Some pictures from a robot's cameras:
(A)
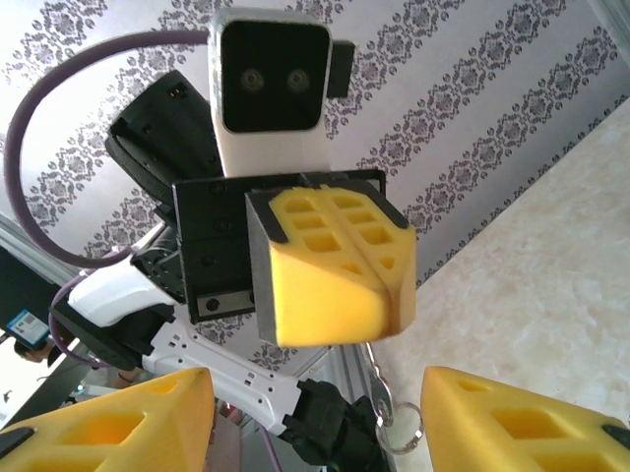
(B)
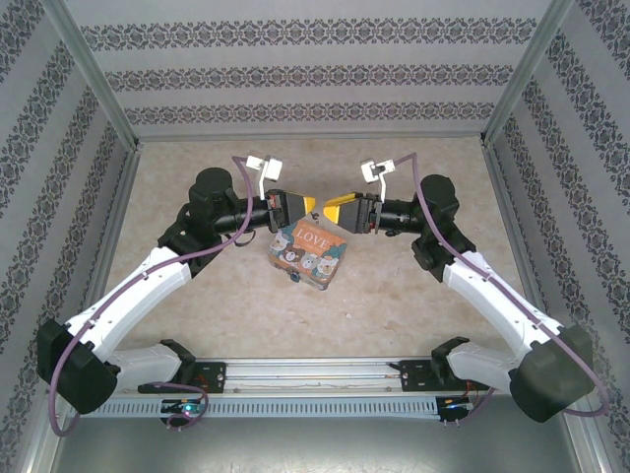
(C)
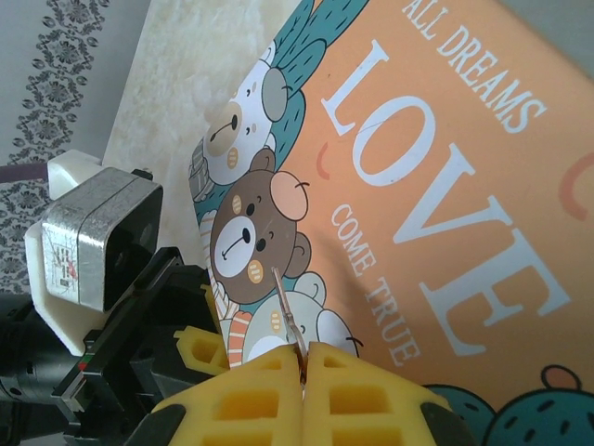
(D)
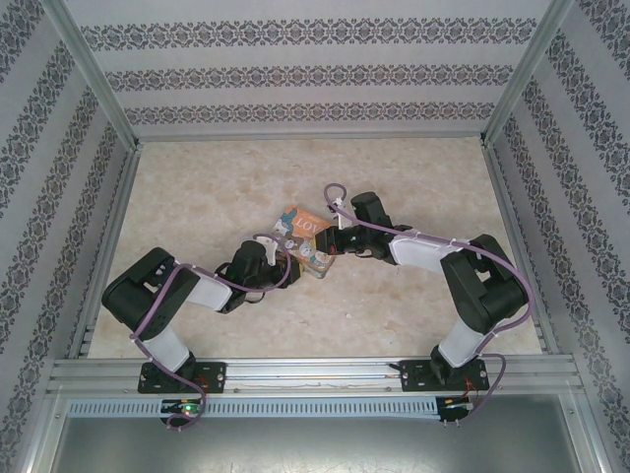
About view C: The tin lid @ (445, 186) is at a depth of 8.1 cm.
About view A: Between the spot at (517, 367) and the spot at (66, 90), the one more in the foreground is the spot at (517, 367).
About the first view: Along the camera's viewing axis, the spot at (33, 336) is 83.3 cm out.
